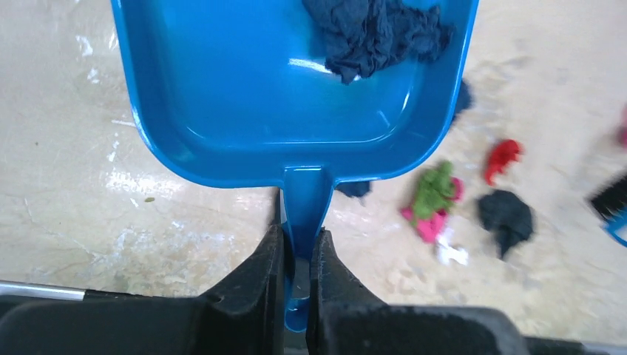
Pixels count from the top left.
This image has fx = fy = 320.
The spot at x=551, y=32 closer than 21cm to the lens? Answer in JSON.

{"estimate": false}

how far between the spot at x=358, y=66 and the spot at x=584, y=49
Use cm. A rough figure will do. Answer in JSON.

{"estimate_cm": 38}

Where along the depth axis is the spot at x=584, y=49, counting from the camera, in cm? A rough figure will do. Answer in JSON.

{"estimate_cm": 36}

